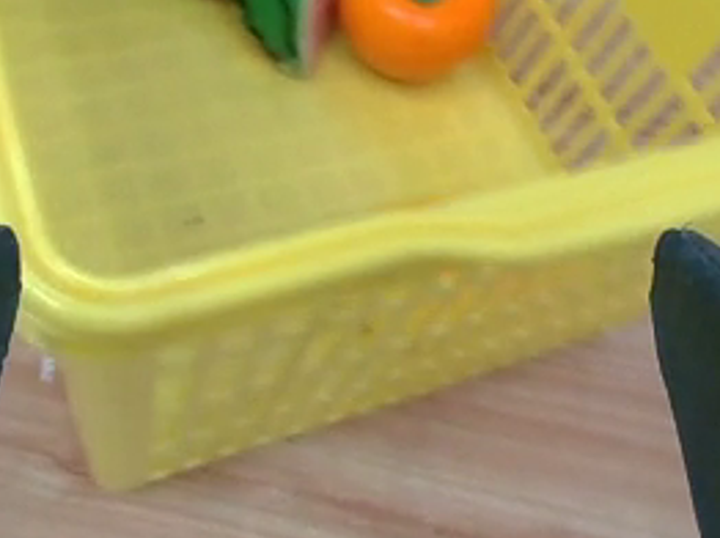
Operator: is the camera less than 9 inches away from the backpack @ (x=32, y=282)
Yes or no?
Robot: There isn't a backpack in this view.
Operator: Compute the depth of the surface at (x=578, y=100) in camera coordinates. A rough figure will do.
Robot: I'd estimate 20 inches.
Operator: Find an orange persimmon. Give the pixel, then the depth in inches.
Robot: (x=419, y=1), 20 inches
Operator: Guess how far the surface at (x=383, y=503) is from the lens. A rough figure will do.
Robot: It's 18 inches away.
